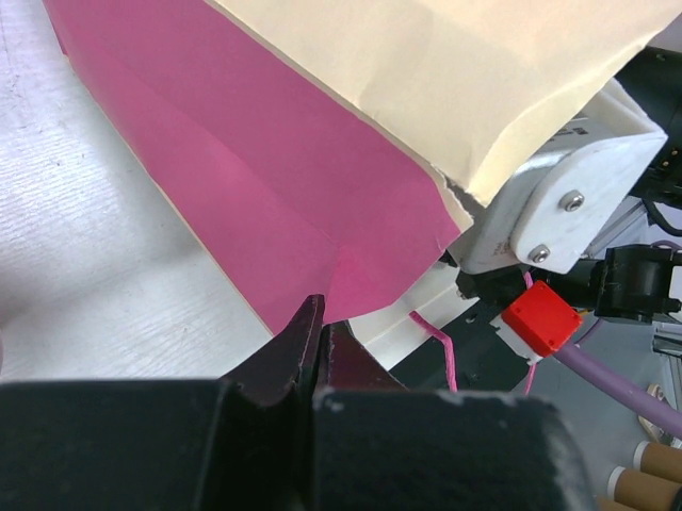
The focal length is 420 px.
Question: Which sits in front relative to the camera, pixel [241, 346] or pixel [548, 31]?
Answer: Pixel [548, 31].

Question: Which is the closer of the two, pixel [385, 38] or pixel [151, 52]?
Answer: Pixel [385, 38].

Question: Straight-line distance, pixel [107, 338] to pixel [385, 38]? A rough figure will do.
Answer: 0.27 m.

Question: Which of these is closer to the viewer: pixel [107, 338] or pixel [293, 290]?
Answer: Pixel [293, 290].

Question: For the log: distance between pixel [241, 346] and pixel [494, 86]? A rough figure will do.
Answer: 0.29 m.

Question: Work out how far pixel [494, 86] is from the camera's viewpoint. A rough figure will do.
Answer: 0.09 m.

